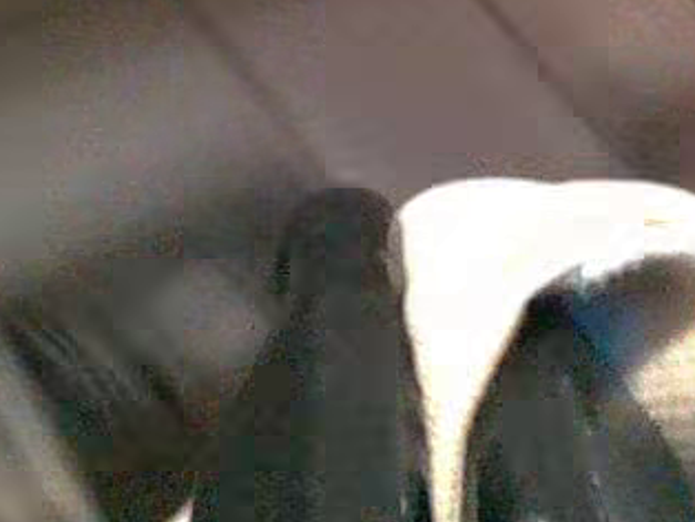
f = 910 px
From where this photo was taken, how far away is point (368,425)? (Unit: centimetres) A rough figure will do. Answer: 6cm, roughly.
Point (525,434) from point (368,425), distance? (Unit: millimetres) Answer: Roughly 11mm in a straight line.
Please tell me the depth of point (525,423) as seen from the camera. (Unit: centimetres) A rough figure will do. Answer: It's roughly 7cm from the lens.
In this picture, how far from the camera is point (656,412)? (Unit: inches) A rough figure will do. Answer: I'd say 3in.
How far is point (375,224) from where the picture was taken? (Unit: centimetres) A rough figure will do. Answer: It's 9cm away.
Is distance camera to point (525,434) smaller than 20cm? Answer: yes
